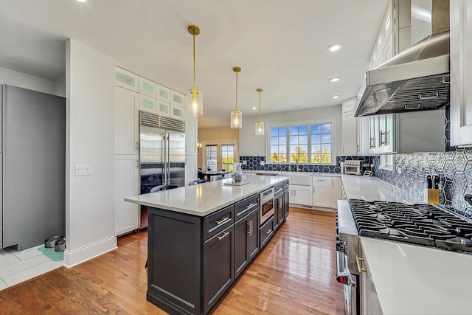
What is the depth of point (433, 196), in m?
1.536
